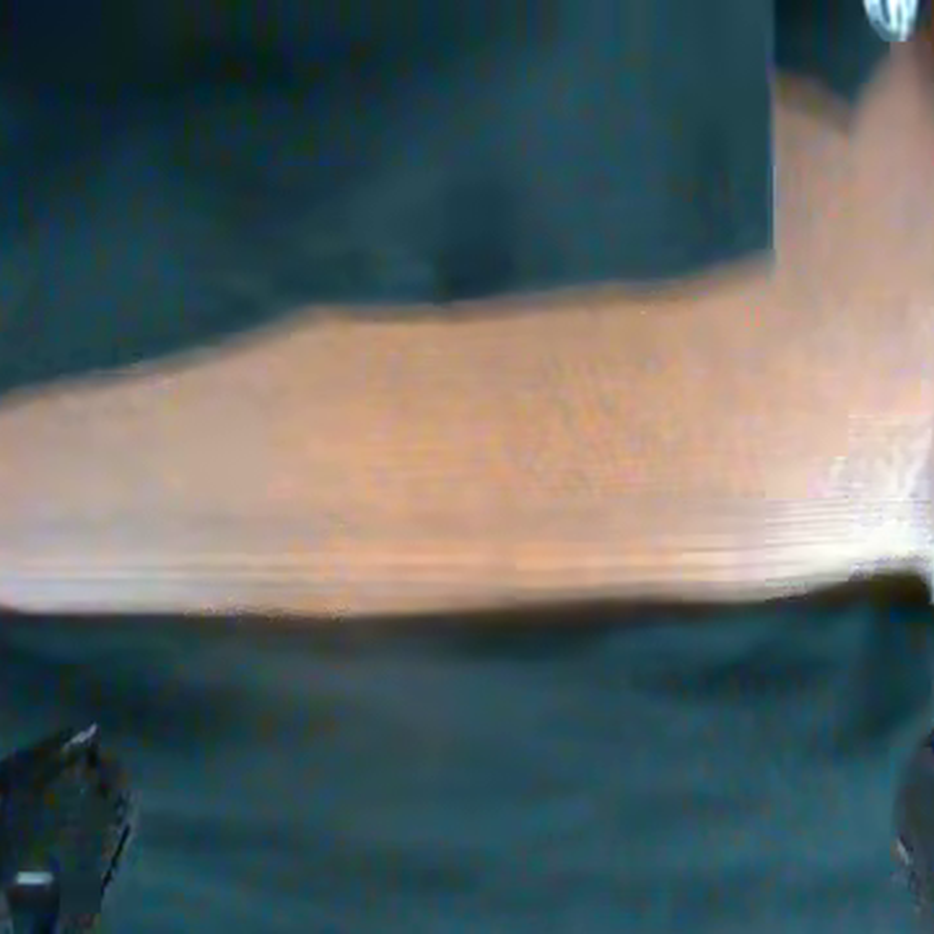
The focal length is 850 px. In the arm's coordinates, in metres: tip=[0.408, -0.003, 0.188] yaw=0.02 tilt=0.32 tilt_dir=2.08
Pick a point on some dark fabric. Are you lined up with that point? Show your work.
Dark fabric: at (600, 779)
Going straight down, the gripper lands at: (601, 488)
Gap right in the image ≈ 0.002 m
Gap up in the image ≈ -0.101 m
Image right, in the arm's axes = (cos(yaw), sin(yaw)) = (cos(0.02), sin(0.02)) = (1.000, 0.020)
Image up, in the arm's axes = (-sin(yaw), cos(yaw)) = (-0.020, 1.000)
Move = gap right × image right + gap up × image up = 0.002 × (1.000, 0.020) + (-0.101) × (-0.020, 1.000) = (0.004, -0.101) m
Target = tip + move = (0.408, -0.003) + (0.004, -0.101) = (0.412, -0.104) m
Distance to move = √(0.004² + (-0.101)²) = 0.101 m
Lined up (within 0.02 m)? 0.101 ≥ 0.02, so no
